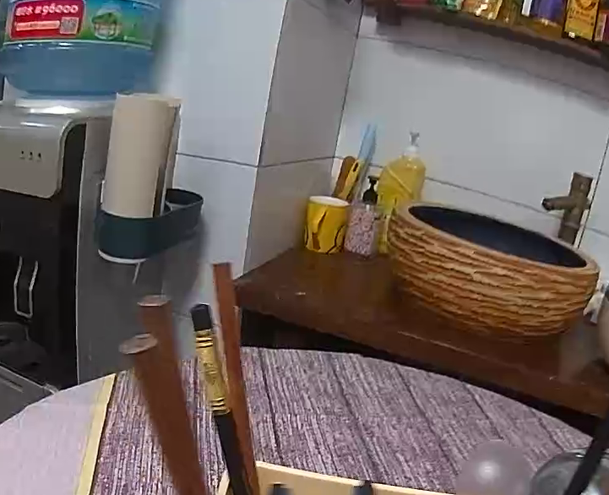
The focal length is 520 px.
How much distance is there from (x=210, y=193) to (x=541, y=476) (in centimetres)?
75.6

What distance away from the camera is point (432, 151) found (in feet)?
3.669

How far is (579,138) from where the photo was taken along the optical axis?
1.000m

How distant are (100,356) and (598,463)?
0.781 m

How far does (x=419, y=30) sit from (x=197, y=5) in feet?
1.666

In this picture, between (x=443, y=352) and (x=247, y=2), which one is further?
(x=247, y=2)

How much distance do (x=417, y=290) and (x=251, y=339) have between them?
298 millimetres

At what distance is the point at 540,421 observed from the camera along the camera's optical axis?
549mm

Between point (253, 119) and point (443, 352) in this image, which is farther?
point (253, 119)

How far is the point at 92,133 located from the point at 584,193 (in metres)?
0.891

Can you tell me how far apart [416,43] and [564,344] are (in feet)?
2.327

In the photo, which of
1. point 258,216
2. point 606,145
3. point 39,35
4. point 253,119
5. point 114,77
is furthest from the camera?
point 606,145

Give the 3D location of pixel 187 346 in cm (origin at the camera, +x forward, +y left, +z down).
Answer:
(96.1, 22.4, 18.4)

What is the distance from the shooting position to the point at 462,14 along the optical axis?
95.5cm

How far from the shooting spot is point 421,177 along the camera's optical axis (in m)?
1.097

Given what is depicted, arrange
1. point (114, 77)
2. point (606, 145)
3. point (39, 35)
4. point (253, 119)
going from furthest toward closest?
point (606, 145) > point (253, 119) > point (114, 77) > point (39, 35)

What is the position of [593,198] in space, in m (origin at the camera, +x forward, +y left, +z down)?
(1.012, -0.624, -0.136)

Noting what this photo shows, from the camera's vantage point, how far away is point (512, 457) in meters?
0.198

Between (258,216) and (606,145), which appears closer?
(258,216)

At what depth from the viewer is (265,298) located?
2.652 ft

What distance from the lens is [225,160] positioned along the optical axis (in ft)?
2.803

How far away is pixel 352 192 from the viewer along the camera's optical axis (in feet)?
3.728

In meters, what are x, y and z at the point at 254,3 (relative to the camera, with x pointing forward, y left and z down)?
(0.781, 0.082, -0.404)
